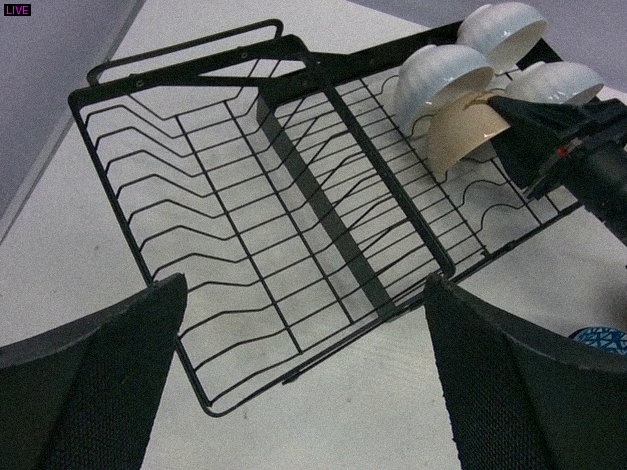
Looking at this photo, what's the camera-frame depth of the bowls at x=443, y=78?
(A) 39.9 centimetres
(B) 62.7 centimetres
A
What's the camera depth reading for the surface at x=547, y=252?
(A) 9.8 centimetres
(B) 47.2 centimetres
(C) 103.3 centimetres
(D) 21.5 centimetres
B
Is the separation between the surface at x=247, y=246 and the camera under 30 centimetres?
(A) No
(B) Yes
A
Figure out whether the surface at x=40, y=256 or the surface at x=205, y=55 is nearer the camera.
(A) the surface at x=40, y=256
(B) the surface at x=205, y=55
A
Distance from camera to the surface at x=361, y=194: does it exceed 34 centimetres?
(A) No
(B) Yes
B
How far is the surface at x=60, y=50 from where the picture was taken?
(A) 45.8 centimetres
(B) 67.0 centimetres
A
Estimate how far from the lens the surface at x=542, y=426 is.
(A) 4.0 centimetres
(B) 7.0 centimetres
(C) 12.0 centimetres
B
